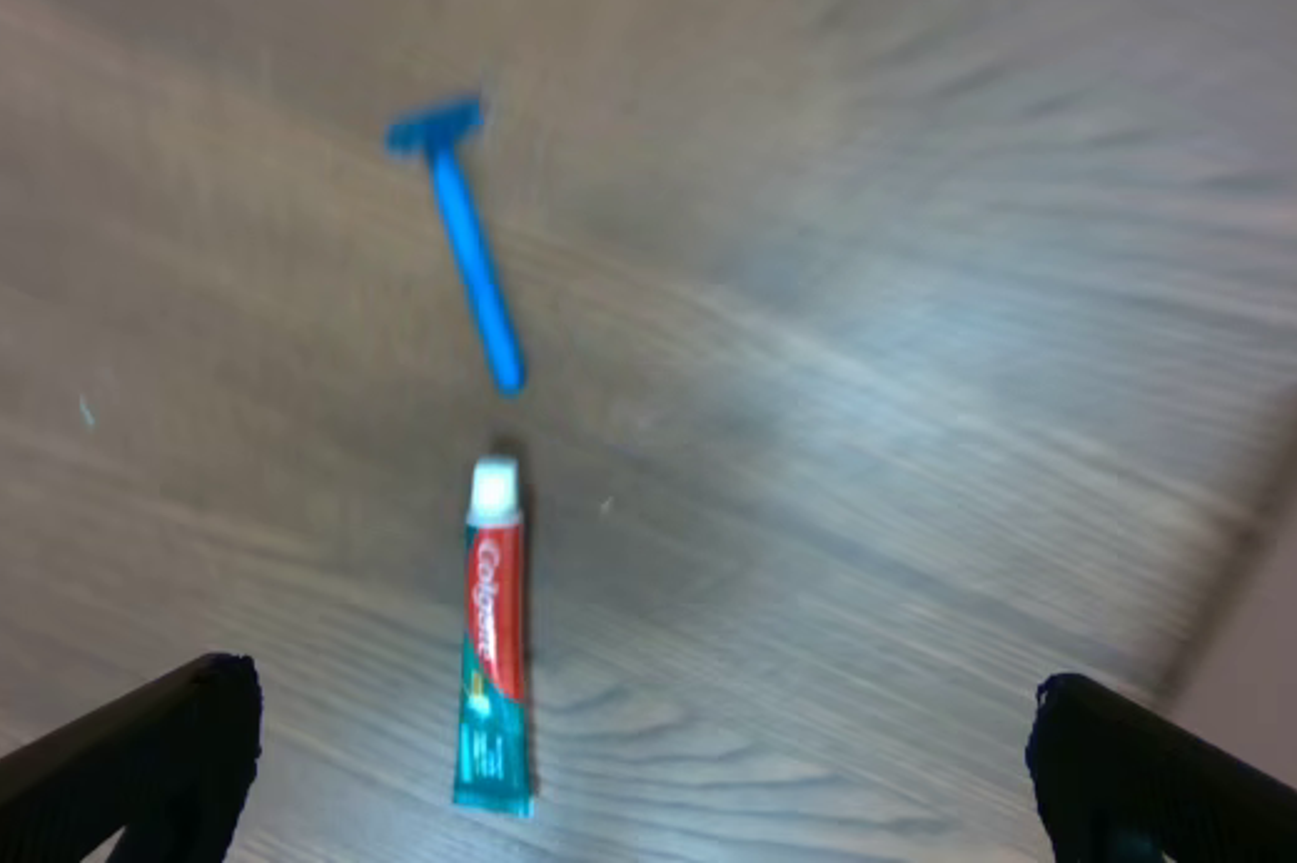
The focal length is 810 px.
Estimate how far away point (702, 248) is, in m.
0.320
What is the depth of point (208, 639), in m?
0.341
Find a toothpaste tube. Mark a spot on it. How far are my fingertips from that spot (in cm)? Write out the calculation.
Where the fingertips would meet: at (633, 703), depth ~ 9.5 cm
Toothpaste tube: at (492, 742), depth ~ 32.3 cm
Forward = object depth - fingertip depth = 32.3 - 9.5 = 22.8 cm
Right of the fingertips ~ -5.9 cm
Down from the fingertips ~ 9.6 cm
Straight-line distance = sqrt(forward**2 + right**2 + down**2) = sqrt(22.8**2 + (-5.9)**2 + 9.6**2) = 25.4 cm
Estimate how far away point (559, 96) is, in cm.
32.1
